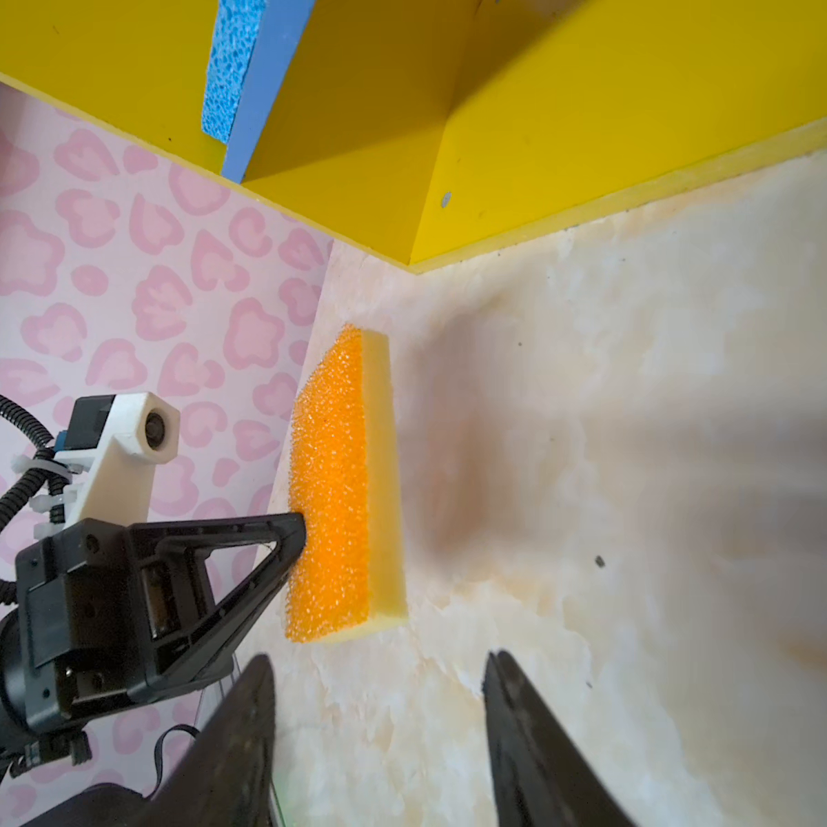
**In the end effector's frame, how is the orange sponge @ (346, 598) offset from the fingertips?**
0.009 m left, 0.039 m down, 0.056 m forward

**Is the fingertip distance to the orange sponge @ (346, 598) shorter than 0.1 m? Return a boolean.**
True

